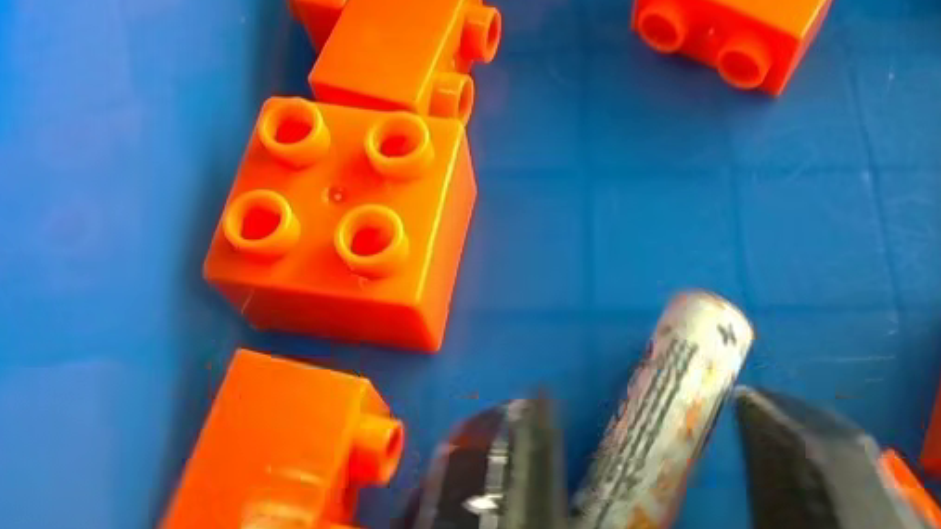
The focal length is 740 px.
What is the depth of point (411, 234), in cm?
10.3
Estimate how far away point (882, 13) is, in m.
0.14
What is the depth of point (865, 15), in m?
0.14
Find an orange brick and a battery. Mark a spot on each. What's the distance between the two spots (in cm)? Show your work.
Orange brick: at (338, 238), depth ≈ 9.9 cm
Battery: at (682, 381), depth ≈ 10.4 cm
Gap across the image ≈ 5.1 cm
Depth gap = 10.4 - 9.9 = 0.5 cm
Straight-line distance = √(gap across the image² + depth gap²) = √(5.1² + 0.5²) = 5.1 cm
